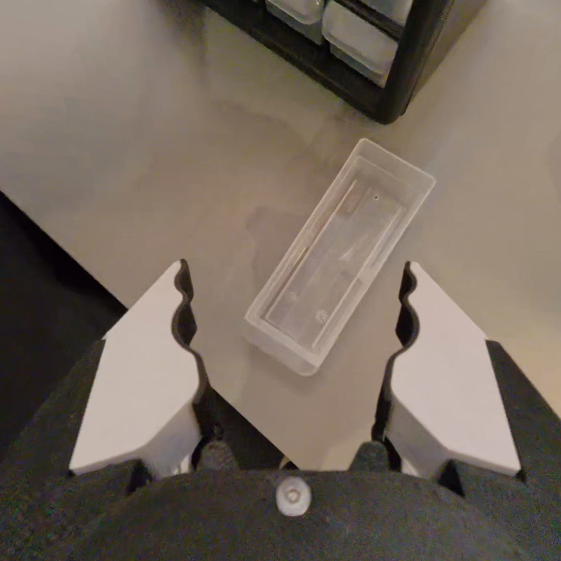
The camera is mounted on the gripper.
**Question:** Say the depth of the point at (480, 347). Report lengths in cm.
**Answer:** 8.1 cm.

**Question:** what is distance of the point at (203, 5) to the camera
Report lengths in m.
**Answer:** 0.264 m.

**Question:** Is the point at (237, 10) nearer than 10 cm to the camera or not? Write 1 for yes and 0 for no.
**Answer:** 0

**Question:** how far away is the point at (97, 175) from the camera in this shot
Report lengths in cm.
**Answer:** 25.3 cm.

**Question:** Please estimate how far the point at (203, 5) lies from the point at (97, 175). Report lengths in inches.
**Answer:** 6.6 in.

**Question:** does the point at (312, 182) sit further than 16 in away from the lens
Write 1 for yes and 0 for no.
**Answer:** 0

